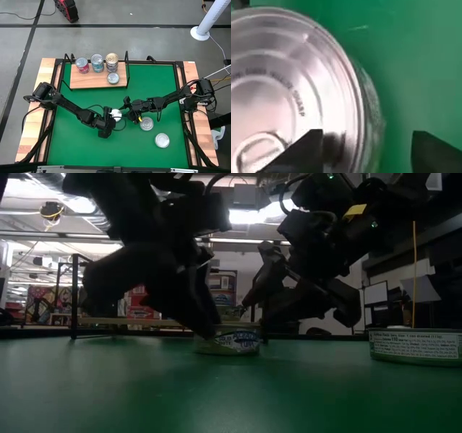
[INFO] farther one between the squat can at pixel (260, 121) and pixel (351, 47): pixel (351, 47)
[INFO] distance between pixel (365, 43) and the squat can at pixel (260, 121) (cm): 5
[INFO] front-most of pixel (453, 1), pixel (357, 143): pixel (357, 143)
